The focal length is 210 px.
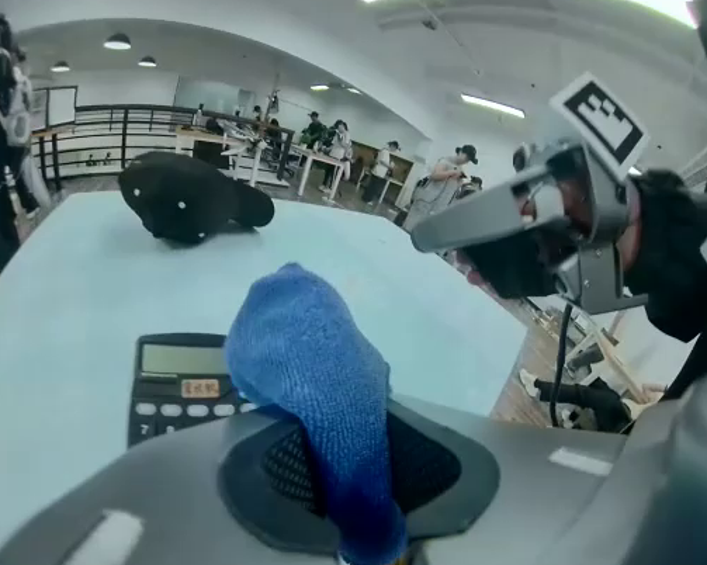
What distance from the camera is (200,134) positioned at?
66.43 inches

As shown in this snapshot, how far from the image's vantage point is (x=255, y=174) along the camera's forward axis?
2372 mm

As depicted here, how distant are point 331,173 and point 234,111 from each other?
618.3cm

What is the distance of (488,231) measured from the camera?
121 mm

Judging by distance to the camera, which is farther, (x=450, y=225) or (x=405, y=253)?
(x=405, y=253)

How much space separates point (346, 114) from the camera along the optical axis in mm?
5039

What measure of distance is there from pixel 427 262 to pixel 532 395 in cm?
197.4

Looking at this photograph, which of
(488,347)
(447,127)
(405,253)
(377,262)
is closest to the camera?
(488,347)

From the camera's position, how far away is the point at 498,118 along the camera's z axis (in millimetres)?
3640

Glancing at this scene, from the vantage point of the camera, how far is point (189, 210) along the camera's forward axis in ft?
0.869

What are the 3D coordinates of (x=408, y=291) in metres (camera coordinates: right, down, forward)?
(0.135, 0.022, 0.513)

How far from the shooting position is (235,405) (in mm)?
151

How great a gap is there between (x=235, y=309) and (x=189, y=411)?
0.154 meters

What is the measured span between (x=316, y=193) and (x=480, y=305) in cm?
417.0

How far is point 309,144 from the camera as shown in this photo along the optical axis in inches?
139.06

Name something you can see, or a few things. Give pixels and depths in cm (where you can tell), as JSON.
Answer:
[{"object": "calculator", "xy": [176, 382], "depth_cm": 13.9}, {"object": "cloth", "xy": [307, 357]}]

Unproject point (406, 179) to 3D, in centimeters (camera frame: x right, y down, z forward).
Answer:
(156.2, -304.5, 579.2)

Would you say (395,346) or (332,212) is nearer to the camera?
(395,346)
